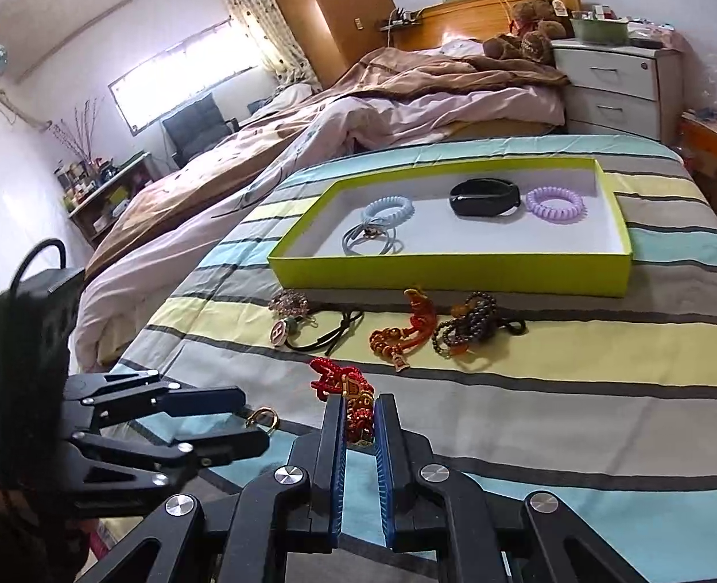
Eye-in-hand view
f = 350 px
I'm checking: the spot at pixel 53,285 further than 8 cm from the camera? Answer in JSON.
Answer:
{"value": true}
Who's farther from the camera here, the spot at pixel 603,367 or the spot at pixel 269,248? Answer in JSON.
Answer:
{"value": "spot at pixel 269,248"}
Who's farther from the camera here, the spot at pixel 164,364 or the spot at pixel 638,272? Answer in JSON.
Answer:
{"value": "spot at pixel 164,364"}
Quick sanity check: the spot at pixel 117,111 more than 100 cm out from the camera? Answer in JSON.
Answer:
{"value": true}
